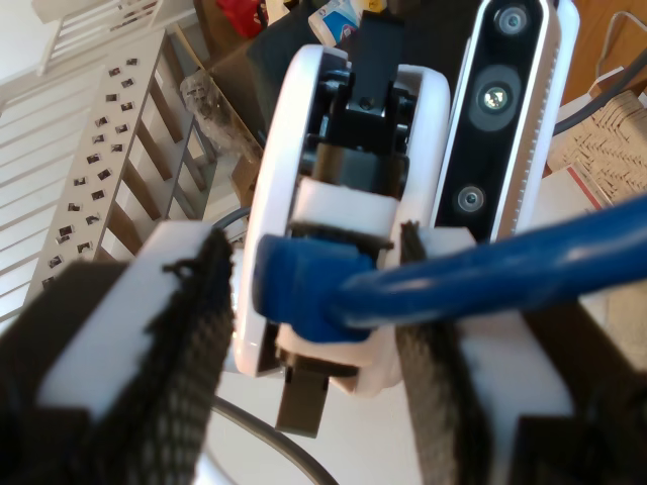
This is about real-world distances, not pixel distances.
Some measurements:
Between point (4,82) and point (221,133), how far is it? Straight-line distance, point (221,133) to point (4,82): 1.09 m.
How far apart, point to point, are point (100,64) and point (68,138)? Measured point to point, point (100,64) and point (68,138) are 0.43 m apart.
Tell me how far into the scene point (4,82) sits, measured from the camera. The estimated depth of point (4,82) from the camera is 3.10 m.
Depth of point (141,34) from the viewer? The depth of point (141,34) is 3.24 m.
is the camera less than 1 m away from point (610,63)
Yes or no? no
How far is point (100,64) from where the picture was taken? As far as I can tell, point (100,64) is 3.17 m from the camera.
Where along the depth axis is point (68,138), counting from the camera? Along the camera's viewing axis, point (68,138) is 3.06 m out.
